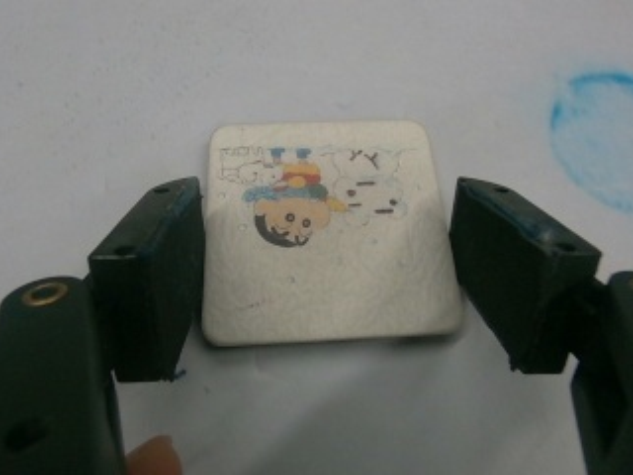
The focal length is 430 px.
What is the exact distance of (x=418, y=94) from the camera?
128mm

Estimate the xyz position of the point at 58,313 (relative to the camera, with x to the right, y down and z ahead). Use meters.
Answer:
(-0.038, 0.011, 0.062)

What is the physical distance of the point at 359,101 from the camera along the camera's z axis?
126 mm

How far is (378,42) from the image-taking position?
0.136m

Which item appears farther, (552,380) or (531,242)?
(552,380)

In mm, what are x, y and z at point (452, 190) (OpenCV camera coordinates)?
(34, -12, 110)

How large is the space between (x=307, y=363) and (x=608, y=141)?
0.106 meters

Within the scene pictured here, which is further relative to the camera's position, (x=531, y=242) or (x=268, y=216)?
(x=268, y=216)

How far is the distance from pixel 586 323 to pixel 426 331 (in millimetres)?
34

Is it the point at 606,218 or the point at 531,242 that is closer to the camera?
the point at 531,242

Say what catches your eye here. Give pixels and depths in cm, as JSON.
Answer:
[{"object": "card", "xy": [333, 232], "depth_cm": 10.3}]

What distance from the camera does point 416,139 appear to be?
107mm

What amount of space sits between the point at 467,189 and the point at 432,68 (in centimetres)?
6.0

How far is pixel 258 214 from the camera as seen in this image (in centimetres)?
10.2

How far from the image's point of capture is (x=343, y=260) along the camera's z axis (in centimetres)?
10.1

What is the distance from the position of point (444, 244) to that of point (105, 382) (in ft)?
0.235

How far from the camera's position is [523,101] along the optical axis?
0.422 ft

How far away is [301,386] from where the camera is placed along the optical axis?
0.308 feet
